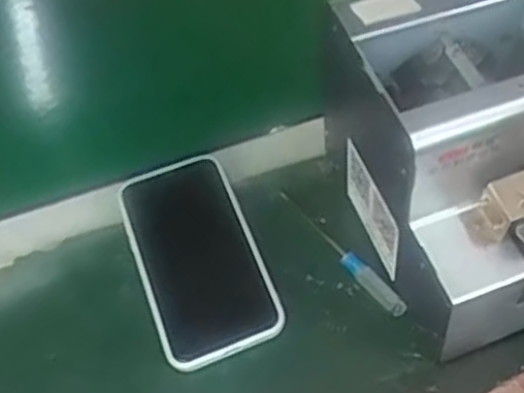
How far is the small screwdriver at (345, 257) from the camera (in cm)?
47.6
